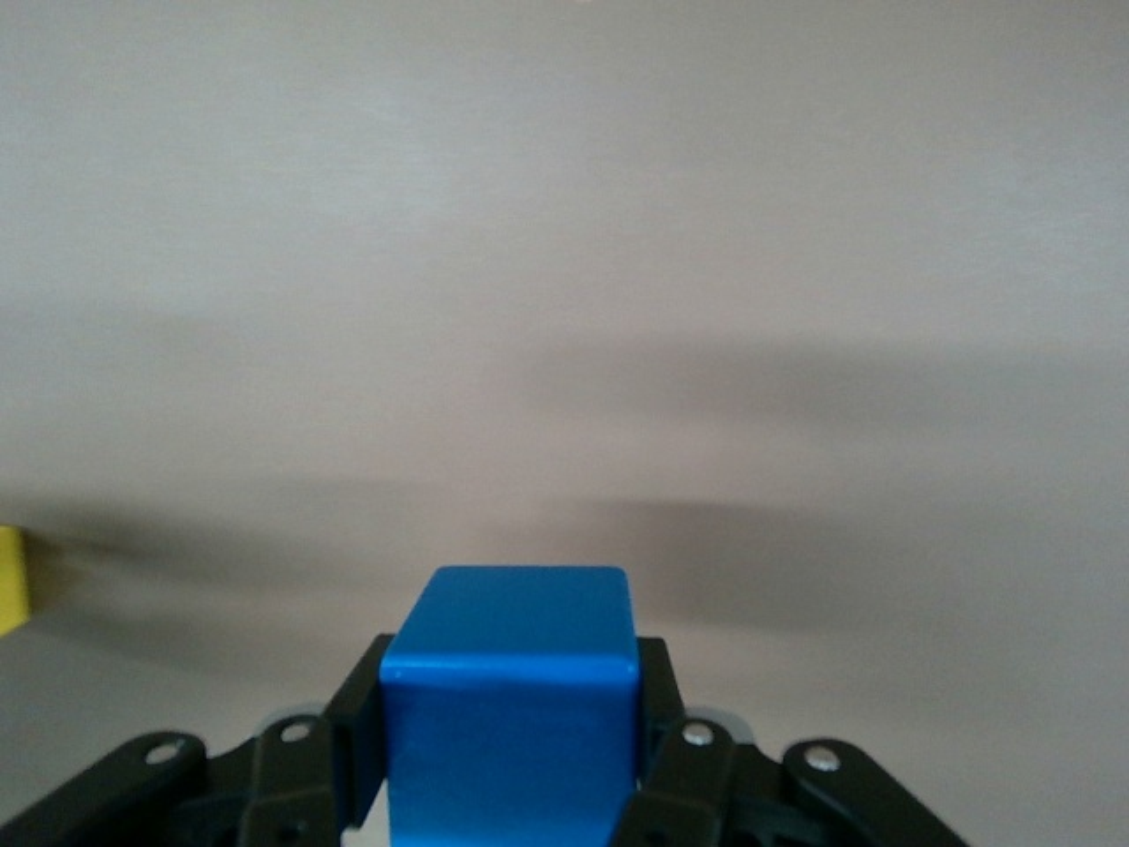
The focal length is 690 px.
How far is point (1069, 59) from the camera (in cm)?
24.5
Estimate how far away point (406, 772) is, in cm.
12.8
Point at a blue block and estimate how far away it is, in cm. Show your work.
Position in the image: (512, 662)
Edges: (385, 706), (637, 706)
Apparent span = 637 - 385 = 252 px
Real span ≈ 4.7 cm
Distance = focal length * real span / apparent span = 690 * 4.7 / 252 = 12.9 cm
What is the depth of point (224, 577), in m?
0.313
